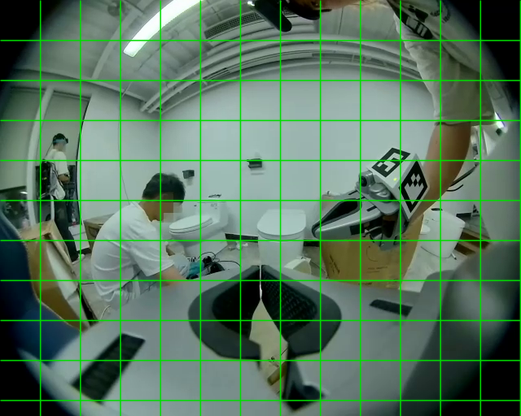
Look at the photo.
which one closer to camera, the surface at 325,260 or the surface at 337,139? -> surface at 325,260
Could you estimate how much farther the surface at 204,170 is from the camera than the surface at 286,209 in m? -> 0.26
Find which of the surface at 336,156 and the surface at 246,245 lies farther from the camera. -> surface at 246,245
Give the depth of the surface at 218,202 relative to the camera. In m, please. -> 1.48
